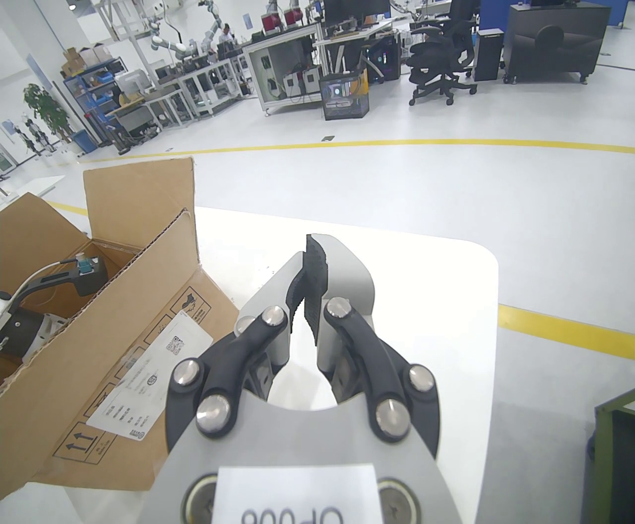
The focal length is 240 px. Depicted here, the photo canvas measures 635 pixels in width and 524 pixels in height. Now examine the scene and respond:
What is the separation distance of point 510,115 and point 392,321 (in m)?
2.758

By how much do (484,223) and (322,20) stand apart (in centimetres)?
277.0

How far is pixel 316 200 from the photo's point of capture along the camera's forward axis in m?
1.792

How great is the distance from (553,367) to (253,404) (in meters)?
1.104

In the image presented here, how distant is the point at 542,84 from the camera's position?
215.7 centimetres

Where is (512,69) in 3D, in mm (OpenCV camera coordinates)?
(2009, -1788, 2037)

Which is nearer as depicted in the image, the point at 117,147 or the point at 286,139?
the point at 286,139

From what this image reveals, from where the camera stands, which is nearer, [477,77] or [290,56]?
[477,77]

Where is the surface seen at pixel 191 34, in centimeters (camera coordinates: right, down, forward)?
(-224.6, -435.9, 442.0)

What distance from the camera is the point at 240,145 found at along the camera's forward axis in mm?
3122

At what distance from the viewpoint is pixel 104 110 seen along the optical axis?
423.7cm

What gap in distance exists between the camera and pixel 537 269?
0.992 meters

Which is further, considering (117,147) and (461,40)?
(117,147)

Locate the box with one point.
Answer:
[124, 318]

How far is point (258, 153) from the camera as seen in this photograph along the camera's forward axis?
2.748 meters

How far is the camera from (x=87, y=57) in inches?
154.27

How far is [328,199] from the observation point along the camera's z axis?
69.50 inches

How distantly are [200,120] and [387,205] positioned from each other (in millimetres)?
4692
